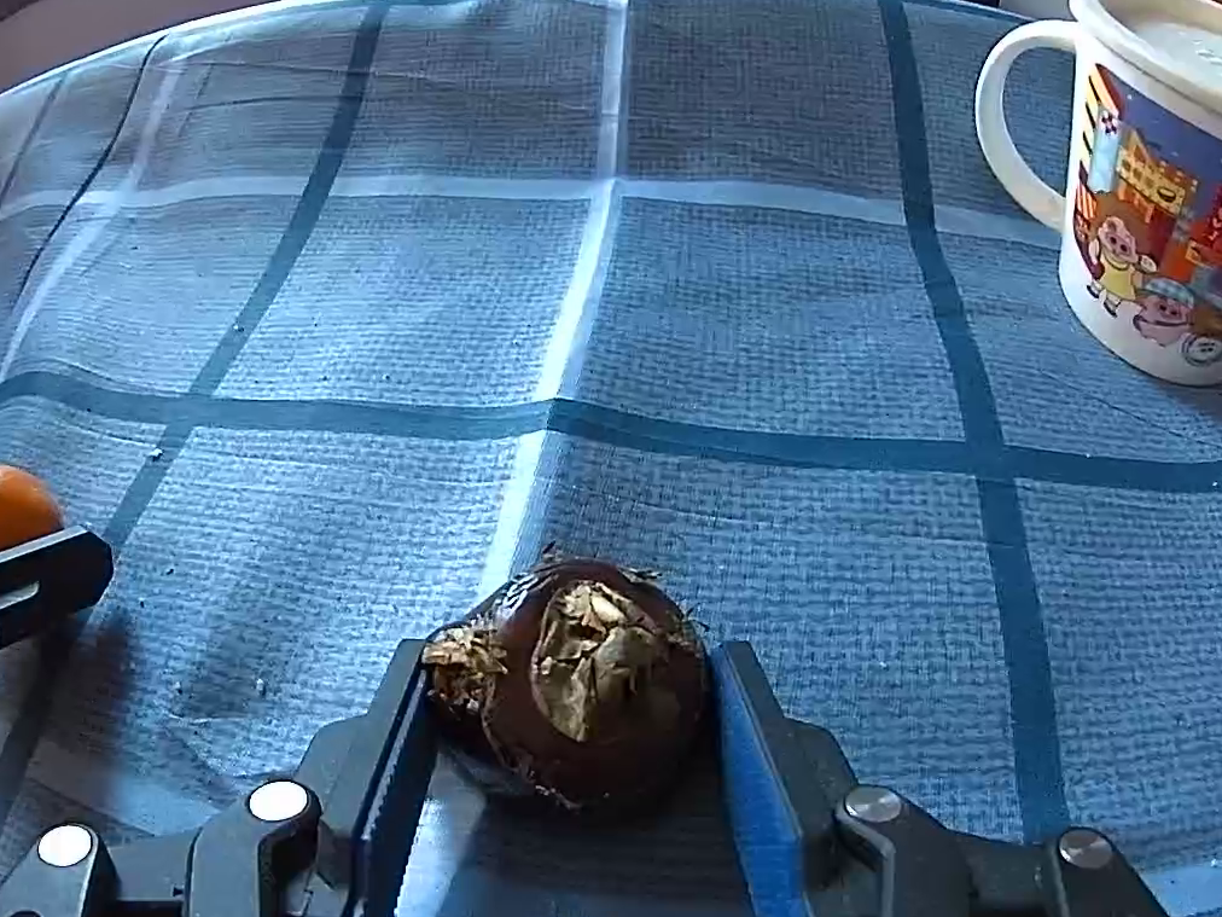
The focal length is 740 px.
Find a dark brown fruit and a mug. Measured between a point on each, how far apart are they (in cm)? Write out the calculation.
Dark brown fruit: at (570, 684), depth ≈ 10.1 cm
Mug: at (1167, 199), depth ≈ 12.8 cm
Difference in the image plane ≈ 17.4 cm
Depth difference = 12.8 - 10.1 = 2.7 cm
Distance = sqrt(difference in the image plane^2 + depth difference^2) = sqrt(17.4^2 + 2.7^2) = 17.6 cm
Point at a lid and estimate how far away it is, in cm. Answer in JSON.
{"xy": [1127, 9], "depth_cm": 13.2}
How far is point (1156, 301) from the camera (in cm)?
15.0
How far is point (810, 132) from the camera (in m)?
0.223
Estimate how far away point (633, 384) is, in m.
0.173
